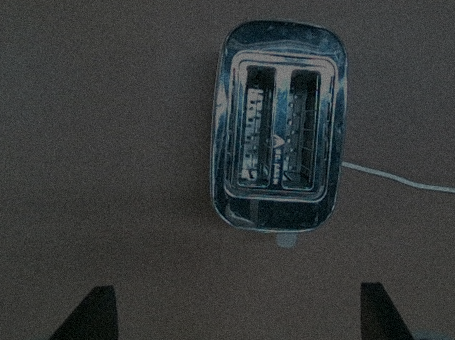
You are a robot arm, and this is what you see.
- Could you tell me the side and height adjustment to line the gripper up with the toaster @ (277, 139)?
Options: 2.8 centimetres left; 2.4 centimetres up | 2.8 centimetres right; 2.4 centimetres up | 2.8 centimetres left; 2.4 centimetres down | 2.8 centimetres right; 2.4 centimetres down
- 2.8 centimetres right; 2.4 centimetres up
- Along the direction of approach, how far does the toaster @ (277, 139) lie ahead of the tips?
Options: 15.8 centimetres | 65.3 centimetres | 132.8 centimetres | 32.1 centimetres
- 32.1 centimetres
